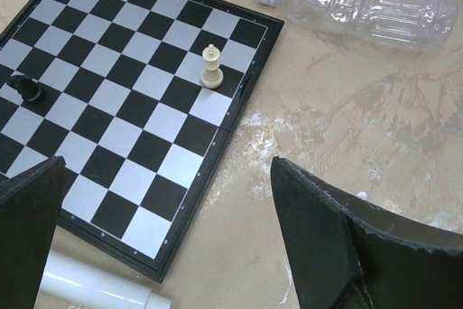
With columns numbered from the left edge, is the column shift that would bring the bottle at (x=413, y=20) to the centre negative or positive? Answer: negative
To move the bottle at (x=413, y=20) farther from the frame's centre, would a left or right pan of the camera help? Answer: left
